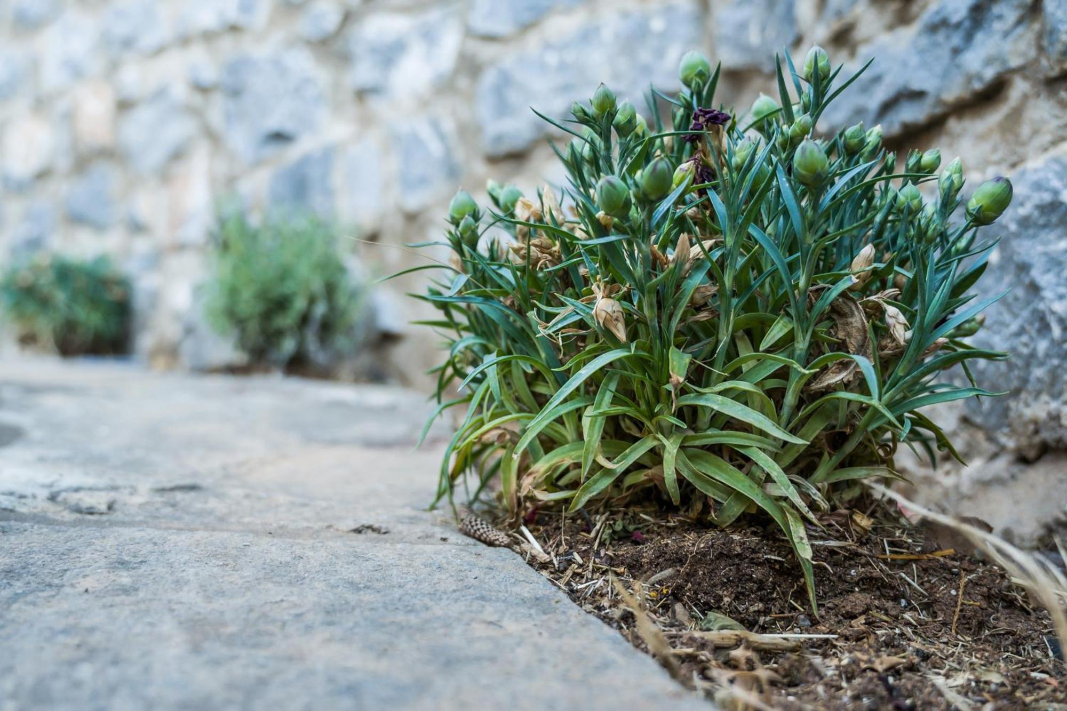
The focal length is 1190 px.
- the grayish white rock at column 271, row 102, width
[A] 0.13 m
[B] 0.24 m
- B
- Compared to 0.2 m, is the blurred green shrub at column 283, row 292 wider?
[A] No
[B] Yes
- B
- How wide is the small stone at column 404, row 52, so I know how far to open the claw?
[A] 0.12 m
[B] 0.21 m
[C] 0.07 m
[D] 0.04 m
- B
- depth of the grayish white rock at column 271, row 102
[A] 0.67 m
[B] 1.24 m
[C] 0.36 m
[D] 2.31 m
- D
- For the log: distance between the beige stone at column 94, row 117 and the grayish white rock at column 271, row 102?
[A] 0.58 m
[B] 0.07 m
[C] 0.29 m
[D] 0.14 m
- A
